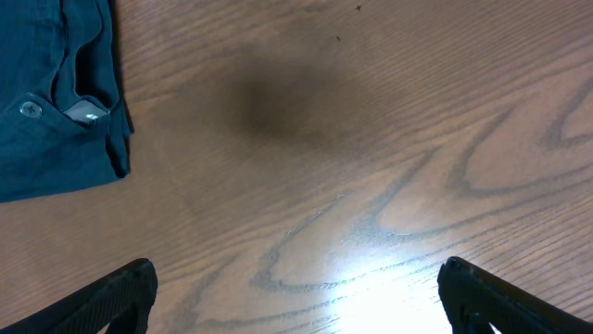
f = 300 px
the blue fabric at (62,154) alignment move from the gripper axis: 24 cm to the left and 5 cm down
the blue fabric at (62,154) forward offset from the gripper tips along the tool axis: 20 cm
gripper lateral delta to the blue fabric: 24 cm to the left
